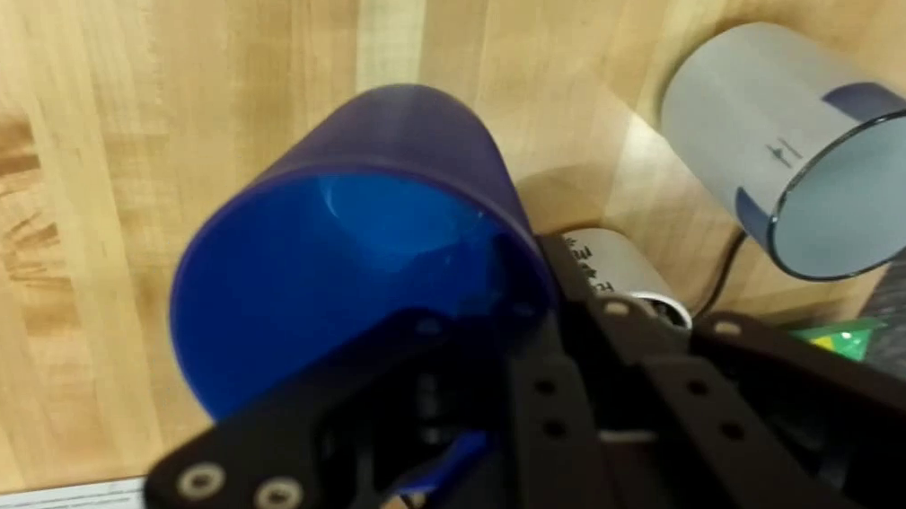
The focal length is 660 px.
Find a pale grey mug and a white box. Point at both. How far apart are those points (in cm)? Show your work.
Pale grey mug: at (783, 118), depth ~ 23.7 cm
White box: at (47, 504), depth ~ 40.7 cm
Difference across the image ~ 41.9 cm
Depth difference = 40.7 - 23.7 = 17.0 cm
Distance = sqrt(difference across the image**2 + depth difference**2) = sqrt(41.9**2 + 17.0**2) = 45.2 cm
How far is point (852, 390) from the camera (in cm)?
10.3
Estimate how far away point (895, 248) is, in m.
0.26
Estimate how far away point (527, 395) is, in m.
0.09
